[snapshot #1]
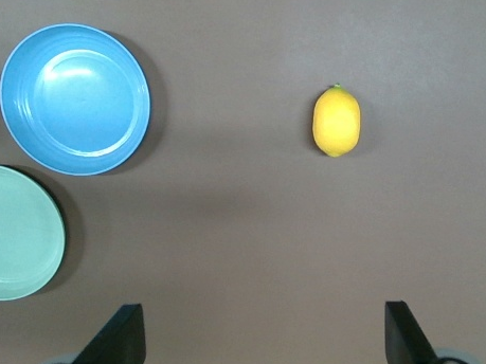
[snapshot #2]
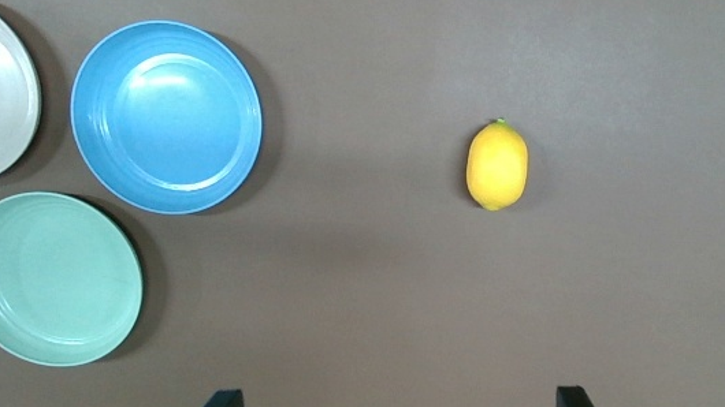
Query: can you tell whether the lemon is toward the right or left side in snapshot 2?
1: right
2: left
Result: 1
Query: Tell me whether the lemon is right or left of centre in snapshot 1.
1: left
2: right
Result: 2
